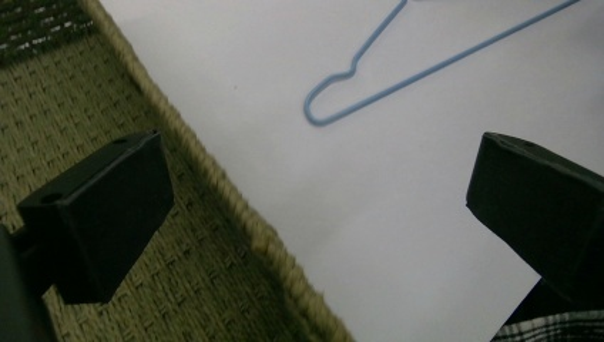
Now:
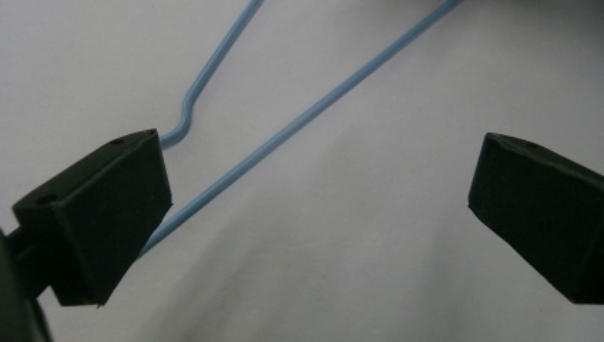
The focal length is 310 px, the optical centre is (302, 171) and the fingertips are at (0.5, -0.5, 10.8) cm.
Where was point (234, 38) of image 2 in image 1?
[380, 32]
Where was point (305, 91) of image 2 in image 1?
[418, 64]
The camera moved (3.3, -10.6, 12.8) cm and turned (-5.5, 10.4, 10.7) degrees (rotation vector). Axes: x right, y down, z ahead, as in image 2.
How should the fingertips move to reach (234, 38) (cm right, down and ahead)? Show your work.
Match in image 1: (380, 32)
Lens distortion: small
Without the rotation = (380, 32) rotated by (5.5, -10.4, -10.7) degrees = (294, -9)
Disparity in x = 294 - 234 = 60 px
Pixels from centre = 294 - 302 = -8 px
Depth = (focal length * move right - pixels from centre * move ahead) / disparity = (310 * 3.3 - (-8) * 12.8) / 60 = (1023 - (-102.4)) / 60 = 1125.4 / 60 = 18.8 cm
Right of the camera = (x - centre x) * depth / focal length = (234 - 302) * 18.8 / 310 = -4.1 cm
Down from the camera = (y - centre y) * depth / focal length = (38 - 171) * 18.8 / 310 = -8.1 cm
Offset = (right, down, depth) - fingertips = (-4.1, -8.1, 18.8) - (0.5, -0.5, 10.8) = (-4.6, -7.6, 8.0) cm
Is that point where the fingertips would close? no
